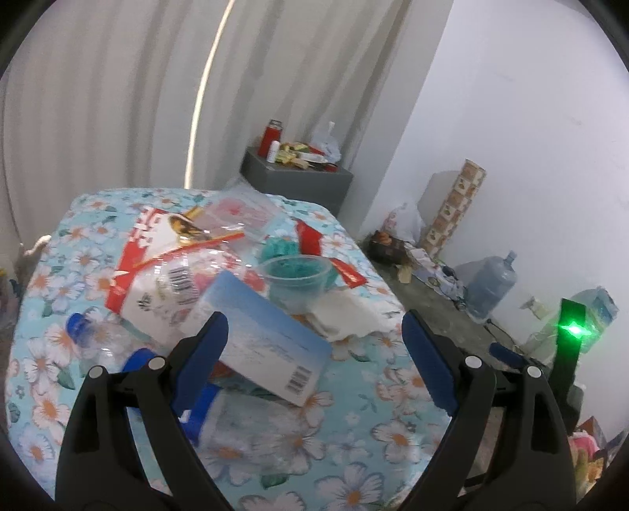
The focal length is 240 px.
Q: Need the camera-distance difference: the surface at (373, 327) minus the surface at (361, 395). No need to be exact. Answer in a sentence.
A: My estimate is 102 mm.
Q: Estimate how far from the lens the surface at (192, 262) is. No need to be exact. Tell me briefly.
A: Approximately 233 mm.
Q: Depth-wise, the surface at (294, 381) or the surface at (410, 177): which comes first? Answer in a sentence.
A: Pretty sure it's the surface at (294, 381).
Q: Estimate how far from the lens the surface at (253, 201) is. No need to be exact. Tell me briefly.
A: 288 mm from the camera.
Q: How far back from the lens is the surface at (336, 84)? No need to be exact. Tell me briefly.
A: About 1201 mm from the camera.
